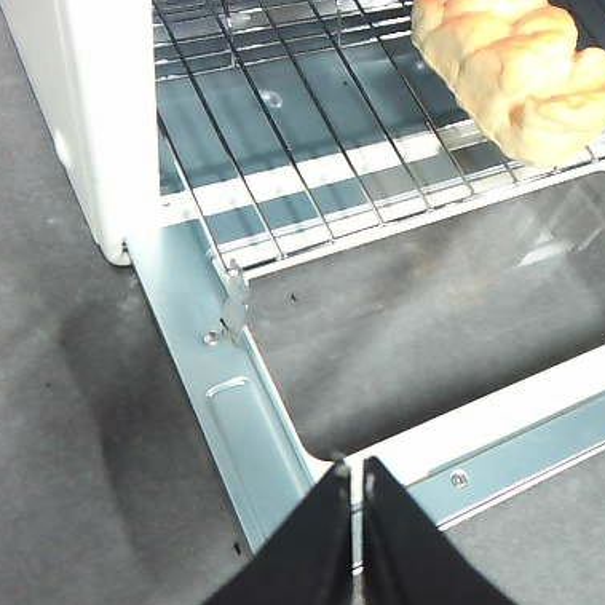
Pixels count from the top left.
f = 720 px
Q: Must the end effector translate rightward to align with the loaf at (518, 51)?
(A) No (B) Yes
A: B
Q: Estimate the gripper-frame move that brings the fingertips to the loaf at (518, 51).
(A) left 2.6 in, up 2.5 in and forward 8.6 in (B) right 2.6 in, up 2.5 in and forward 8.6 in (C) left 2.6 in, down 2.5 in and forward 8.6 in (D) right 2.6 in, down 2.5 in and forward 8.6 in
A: B
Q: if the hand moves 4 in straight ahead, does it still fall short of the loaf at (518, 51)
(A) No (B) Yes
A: B
